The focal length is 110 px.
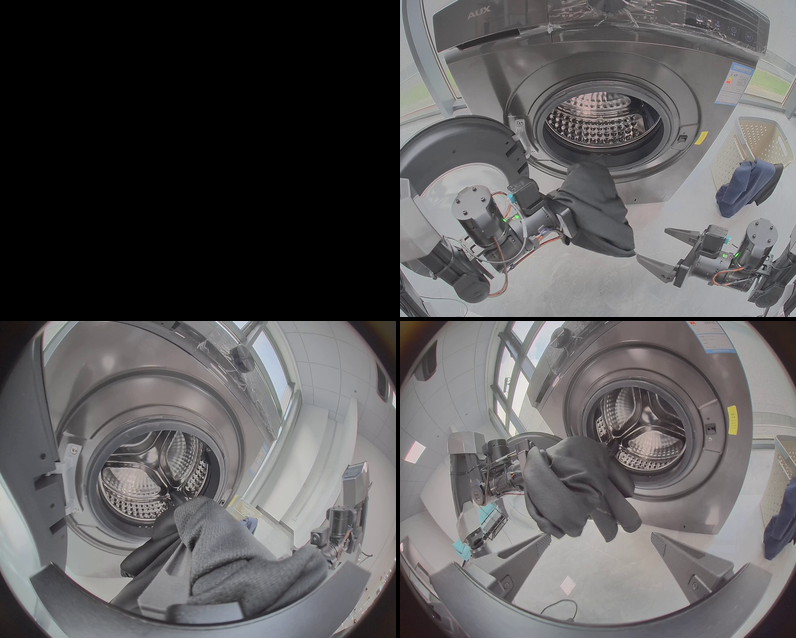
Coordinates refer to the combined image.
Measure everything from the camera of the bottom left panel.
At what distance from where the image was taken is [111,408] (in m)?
0.103

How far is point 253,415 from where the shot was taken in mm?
223

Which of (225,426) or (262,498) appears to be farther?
(262,498)

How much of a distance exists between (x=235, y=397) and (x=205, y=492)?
27.6 centimetres

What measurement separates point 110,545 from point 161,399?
1.147 feet

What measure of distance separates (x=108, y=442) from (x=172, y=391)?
0.391 feet

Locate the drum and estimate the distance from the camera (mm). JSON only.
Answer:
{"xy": [152, 474], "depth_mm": 485}

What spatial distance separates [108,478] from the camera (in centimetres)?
38.0

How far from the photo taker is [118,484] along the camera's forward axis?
0.413 meters

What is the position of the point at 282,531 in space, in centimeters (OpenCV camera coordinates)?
(175.5, 108.9, 171.1)

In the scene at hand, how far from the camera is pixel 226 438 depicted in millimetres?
232

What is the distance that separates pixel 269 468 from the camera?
1.756 metres

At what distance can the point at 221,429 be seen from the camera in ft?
0.697

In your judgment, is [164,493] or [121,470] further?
[164,493]

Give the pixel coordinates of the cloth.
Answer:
[231, 552]

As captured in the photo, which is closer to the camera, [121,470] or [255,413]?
[255,413]

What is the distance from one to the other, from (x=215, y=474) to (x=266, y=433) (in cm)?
21.7

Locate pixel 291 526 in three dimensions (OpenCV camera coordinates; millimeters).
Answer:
(1997, 1009, 1696)

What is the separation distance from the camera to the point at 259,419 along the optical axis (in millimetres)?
239
